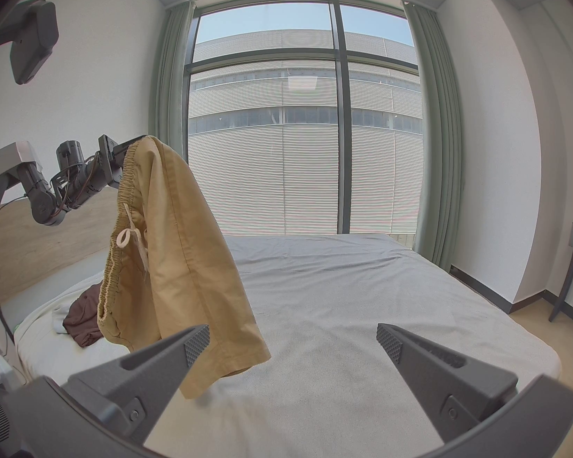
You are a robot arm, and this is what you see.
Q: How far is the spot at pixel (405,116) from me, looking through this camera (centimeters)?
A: 125.1
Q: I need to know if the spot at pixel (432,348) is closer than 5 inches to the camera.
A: Yes
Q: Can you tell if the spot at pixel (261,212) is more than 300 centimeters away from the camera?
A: No
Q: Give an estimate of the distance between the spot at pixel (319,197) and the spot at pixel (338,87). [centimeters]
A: 100.1
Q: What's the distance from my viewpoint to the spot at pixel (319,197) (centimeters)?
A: 156.5
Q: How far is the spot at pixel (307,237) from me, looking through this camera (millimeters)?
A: 1364
